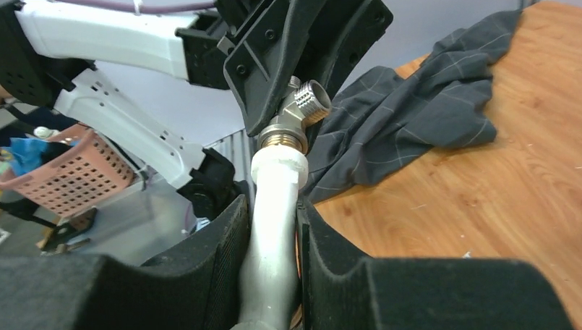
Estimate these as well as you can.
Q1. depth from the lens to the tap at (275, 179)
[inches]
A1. The camera is 5.3 inches from the tap at (275, 179).

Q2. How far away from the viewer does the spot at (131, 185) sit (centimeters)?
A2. I'd say 82.7 centimeters.

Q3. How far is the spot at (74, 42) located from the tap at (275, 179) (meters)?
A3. About 0.325 meters.

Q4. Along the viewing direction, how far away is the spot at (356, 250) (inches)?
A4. 3.3 inches.

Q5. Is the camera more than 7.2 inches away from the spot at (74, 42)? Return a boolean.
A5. True

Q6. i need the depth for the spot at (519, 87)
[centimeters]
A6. Depth: 54.1 centimeters.

